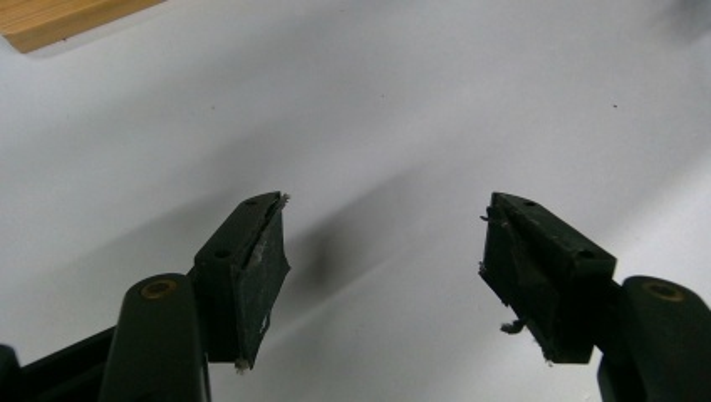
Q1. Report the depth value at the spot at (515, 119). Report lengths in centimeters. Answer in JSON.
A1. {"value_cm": 16.4}

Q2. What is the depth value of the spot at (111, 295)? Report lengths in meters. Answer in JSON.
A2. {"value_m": 0.121}

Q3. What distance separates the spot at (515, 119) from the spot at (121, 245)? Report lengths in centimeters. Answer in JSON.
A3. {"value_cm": 16.6}

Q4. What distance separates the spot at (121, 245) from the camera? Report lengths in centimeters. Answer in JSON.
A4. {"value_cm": 12.3}

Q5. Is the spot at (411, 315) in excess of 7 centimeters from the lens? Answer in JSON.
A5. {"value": true}

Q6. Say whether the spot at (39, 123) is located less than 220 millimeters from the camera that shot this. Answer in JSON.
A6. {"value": true}

